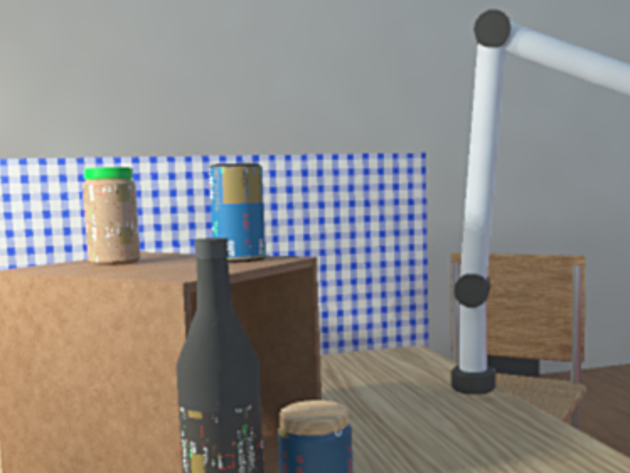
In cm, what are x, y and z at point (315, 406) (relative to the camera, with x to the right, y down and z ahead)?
(0.1, 17.7, 73.7)

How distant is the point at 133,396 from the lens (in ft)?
2.494

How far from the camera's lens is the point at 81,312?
2.595ft

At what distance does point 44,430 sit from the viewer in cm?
84.2

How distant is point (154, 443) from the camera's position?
75.1 centimetres

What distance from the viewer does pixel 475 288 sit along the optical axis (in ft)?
3.714

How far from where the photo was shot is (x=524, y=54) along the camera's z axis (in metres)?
1.102

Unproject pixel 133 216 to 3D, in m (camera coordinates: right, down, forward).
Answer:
(-0.227, -0.024, 0.915)

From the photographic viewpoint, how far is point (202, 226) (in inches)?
54.81

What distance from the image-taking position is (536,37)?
42.88 inches

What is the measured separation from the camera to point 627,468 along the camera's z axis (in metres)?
0.821
